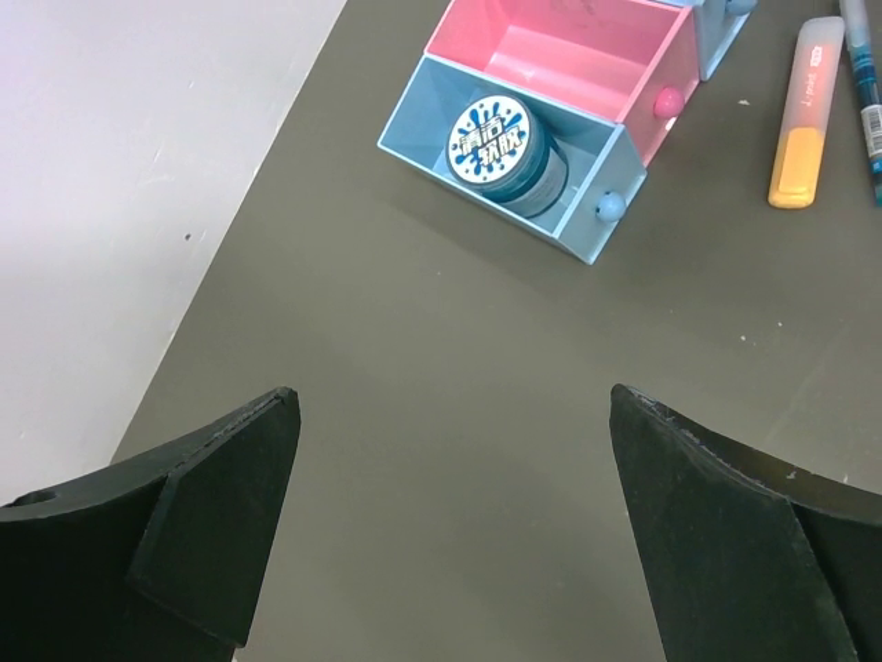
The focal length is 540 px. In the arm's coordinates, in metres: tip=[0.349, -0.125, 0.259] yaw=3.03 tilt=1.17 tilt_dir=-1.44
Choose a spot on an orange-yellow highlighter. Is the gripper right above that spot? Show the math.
Orange-yellow highlighter: pixel (819, 44)
Spot straight below the gripper: (635, 434)
Gap right in the picture: about 0.128 m
Gap up in the picture: about 0.228 m
Picture right, in the arm's axes = (cos(yaw), sin(yaw)) = (cos(3.03), sin(3.03)) = (-0.994, 0.111)
Picture up, in the arm's axes = (-sin(yaw), cos(yaw)) = (-0.111, -0.994)
Move = gap right * picture right + gap up * picture up = 0.128 * (-0.994, 0.111) + 0.228 * (-0.111, -0.994) = (-0.153, -0.212) m
Goal = tip + move = (0.349, -0.125) + (-0.153, -0.212) = (0.196, -0.337) m
Distance to move = sqrt((-0.153)^2 + (-0.212)^2) = 0.261 m
Lined up (within 0.02 m)? 0.261 >= 0.02, so no
